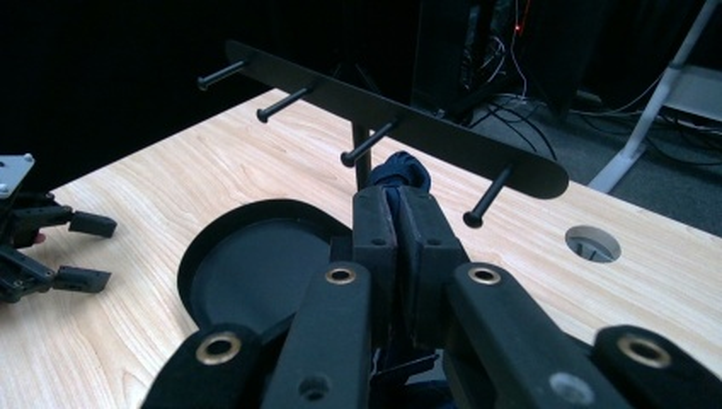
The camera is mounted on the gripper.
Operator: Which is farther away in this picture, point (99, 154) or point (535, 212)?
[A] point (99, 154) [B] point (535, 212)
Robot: [A] point (99, 154)
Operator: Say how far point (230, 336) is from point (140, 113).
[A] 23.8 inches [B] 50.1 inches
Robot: [B] 50.1 inches
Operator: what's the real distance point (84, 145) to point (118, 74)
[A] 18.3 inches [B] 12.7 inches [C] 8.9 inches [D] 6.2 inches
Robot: [C] 8.9 inches
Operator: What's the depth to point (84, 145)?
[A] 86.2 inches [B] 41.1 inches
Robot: [B] 41.1 inches
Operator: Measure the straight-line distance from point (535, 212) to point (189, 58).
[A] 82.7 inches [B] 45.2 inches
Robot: [B] 45.2 inches
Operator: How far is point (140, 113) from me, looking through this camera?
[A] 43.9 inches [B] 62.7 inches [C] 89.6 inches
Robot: [A] 43.9 inches
